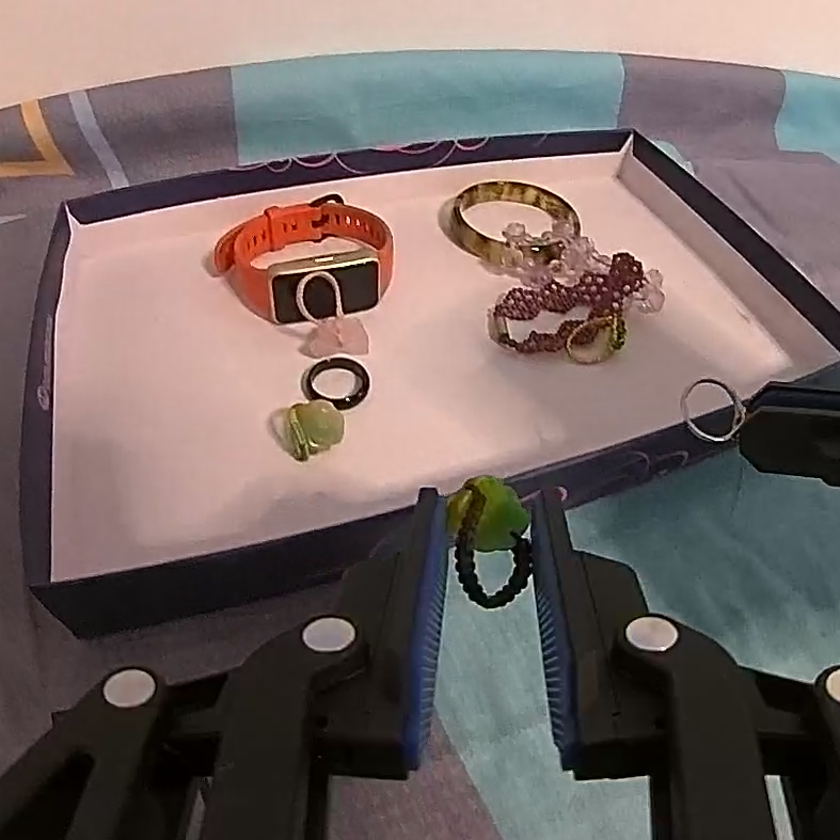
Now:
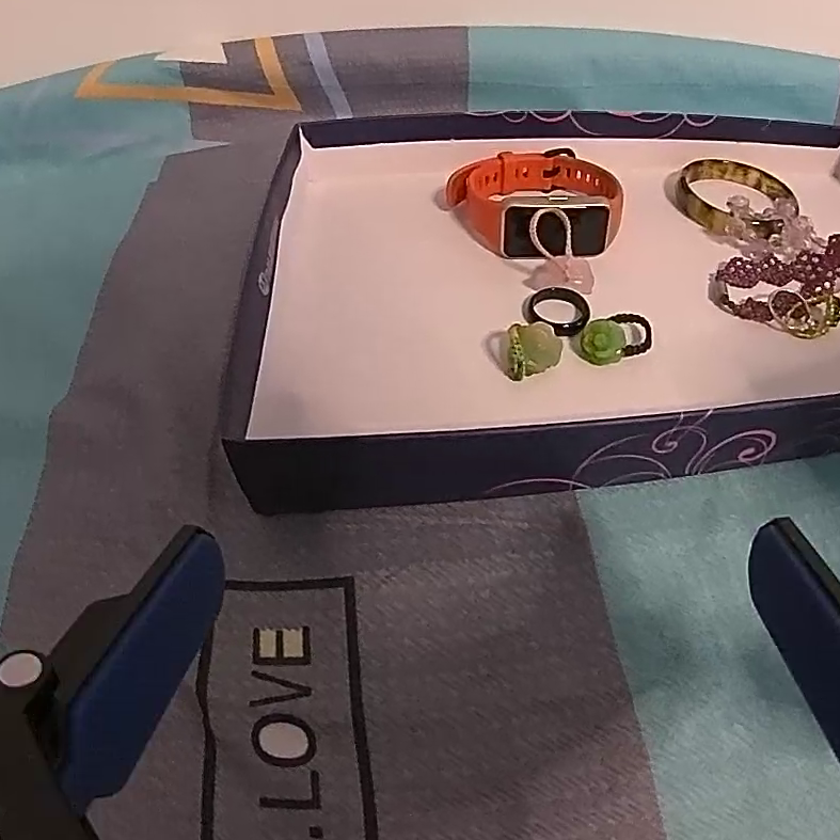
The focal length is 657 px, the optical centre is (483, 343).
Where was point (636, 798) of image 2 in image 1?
out of view
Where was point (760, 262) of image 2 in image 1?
[541, 289]
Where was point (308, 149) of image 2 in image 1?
[77, 227]
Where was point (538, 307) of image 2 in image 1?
[316, 382]
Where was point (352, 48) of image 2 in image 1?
[117, 103]
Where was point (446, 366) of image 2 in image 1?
[232, 455]
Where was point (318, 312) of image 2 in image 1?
[102, 409]
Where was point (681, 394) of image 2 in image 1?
[469, 452]
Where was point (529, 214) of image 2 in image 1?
[296, 280]
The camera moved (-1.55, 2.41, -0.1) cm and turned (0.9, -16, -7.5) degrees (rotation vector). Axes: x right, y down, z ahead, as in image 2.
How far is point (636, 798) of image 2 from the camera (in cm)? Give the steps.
Match in image 1: out of view, so can't triangulate
Depth by eye ≈ 11.8 cm
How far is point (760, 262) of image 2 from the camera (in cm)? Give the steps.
Match in image 1: (541, 289)
Lens distortion: too large to triangulate
Depth by eye ≈ 25.5 cm
